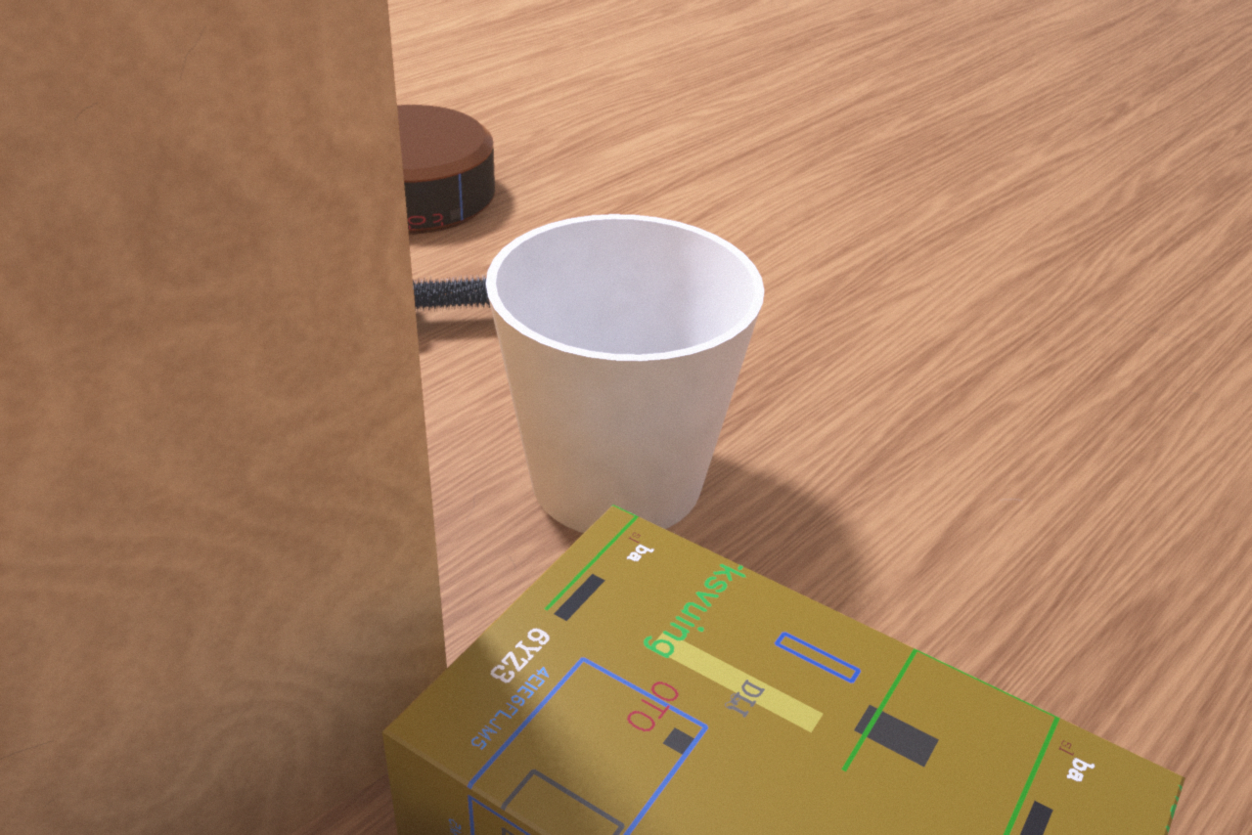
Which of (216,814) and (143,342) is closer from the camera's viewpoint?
(143,342)

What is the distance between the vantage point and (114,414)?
8.21 inches

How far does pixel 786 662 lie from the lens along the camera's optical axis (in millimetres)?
285

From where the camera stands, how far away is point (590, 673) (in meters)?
0.280

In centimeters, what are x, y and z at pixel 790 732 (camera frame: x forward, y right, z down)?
(26.8, 3.9, 7.4)

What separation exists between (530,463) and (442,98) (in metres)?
0.375

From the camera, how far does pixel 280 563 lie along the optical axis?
25.4cm

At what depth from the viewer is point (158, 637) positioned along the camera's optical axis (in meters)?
0.242

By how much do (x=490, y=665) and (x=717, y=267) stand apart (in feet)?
0.577

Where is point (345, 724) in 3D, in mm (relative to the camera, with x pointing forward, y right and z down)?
(299, -73, 80)

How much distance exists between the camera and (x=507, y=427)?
44.7cm

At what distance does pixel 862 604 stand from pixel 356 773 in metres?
0.171

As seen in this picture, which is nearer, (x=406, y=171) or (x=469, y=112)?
(x=406, y=171)

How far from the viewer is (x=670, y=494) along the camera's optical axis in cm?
39.1

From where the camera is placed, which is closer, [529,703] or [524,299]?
[529,703]

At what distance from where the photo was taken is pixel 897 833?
0.249m

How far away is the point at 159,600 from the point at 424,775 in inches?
2.86
